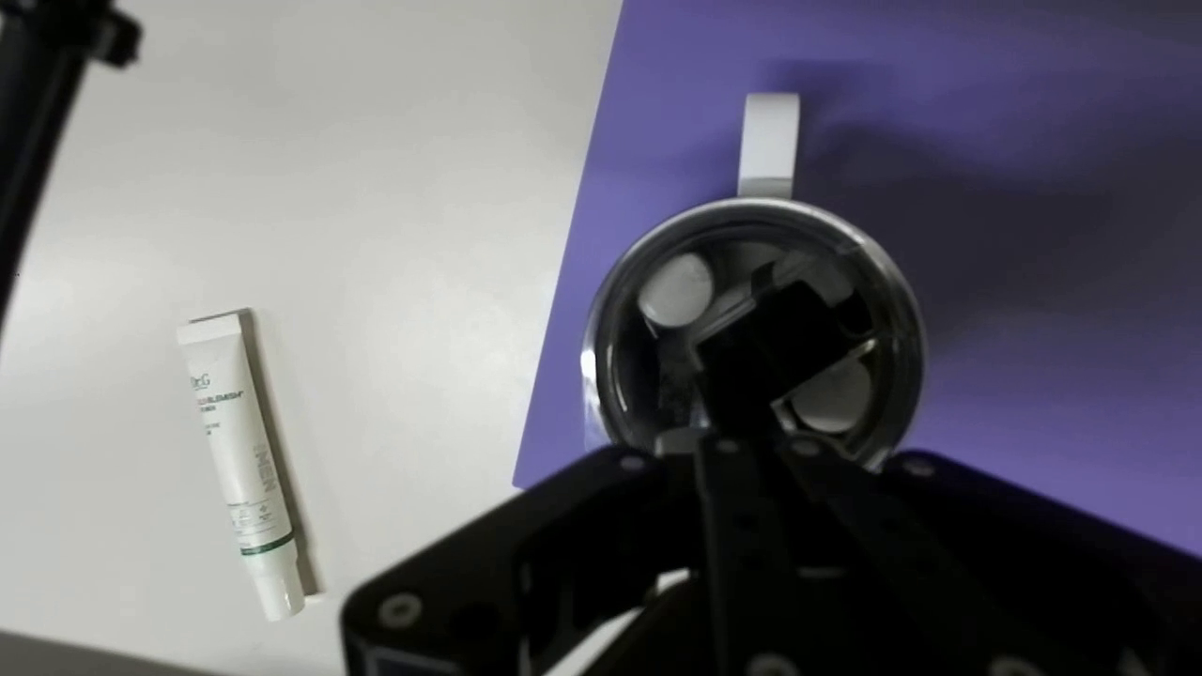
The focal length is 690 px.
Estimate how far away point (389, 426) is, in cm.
31.2
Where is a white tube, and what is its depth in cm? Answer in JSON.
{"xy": [210, 339], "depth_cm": 31.0}
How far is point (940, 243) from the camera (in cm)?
25.4
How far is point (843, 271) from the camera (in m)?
0.175
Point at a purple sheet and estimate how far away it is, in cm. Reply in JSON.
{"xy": [1003, 130], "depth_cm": 24.3}
